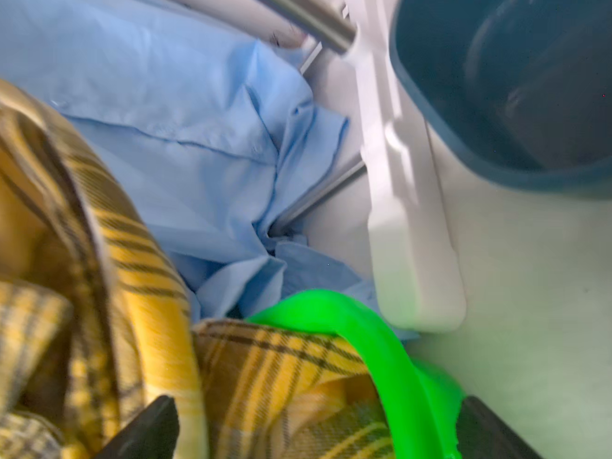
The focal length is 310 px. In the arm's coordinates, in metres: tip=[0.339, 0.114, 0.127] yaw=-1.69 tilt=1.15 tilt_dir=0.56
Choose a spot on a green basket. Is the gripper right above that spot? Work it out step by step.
Green basket: at (419, 393)
Where the gripper would land: (505, 390)
Error right in the image ~ 0.016 m (as if seen from straight overhead; perspective puts the point's pixel left of the landing spot)
Error up in the image ~ 0.005 m
Image right, in the arm's axes = (cos(yaw), sin(yaw)) = (cos(-1.69), sin(-1.69)) = (-0.119, -0.993)
Image up, in the arm's axes = (-sin(yaw), cos(yaw)) = (0.993, -0.119)
Move = error right * image right + error up * image up = 0.016 * (-0.119, -0.993) + 0.005 * (0.993, -0.119) = (0.003, -0.016) m
New position = tip + move = (0.339, 0.114) + (0.003, -0.016) = (0.342, 0.098) m
Length of the move = sqrt(0.003**2 + (-0.016)**2) = 0.016 m
Lined up (within 0.02 m)? 0.016 < 0.02, so yes
